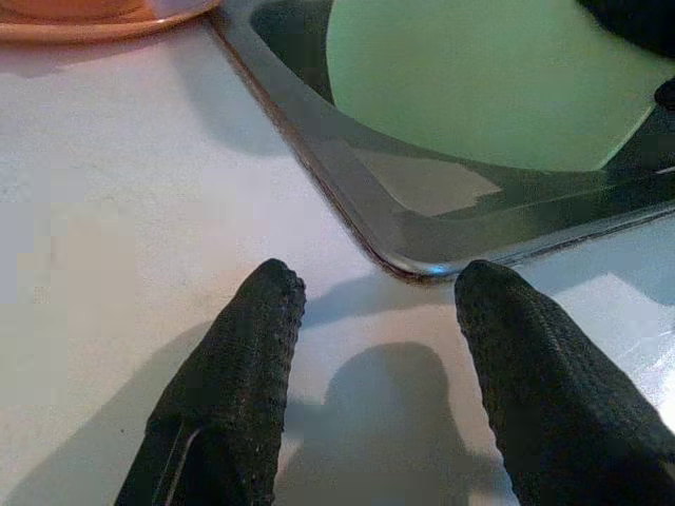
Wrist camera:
Estimate the distance between the camera and pixel (108, 240). (in inches)

I'd estimate 5.4 in.

closer to camera: pixel (450, 215) or pixel (600, 290)?

Pixel (600, 290).

In three-dimensional space, how far apart are pixel (600, 290) and pixel (494, 174) (inches)?

They're about 2.9 in apart.

I'm trying to tell which is farther from the camera, pixel (268, 58) or pixel (207, 218).

I'd go with pixel (268, 58).

Quick one: depth of pixel (89, 138) (inches)?

About 7.1 in from the camera.

How far does pixel (494, 174) lie from the point of view of this shot (inches)?

7.4 in from the camera.

Determine the distance from pixel (207, 218) to pixel (89, 138). (in inches)

Around 3.1 in, point to point.

Find the distance between pixel (450, 215) and pixel (108, 240). (in inches)

Just about 4.6 in.

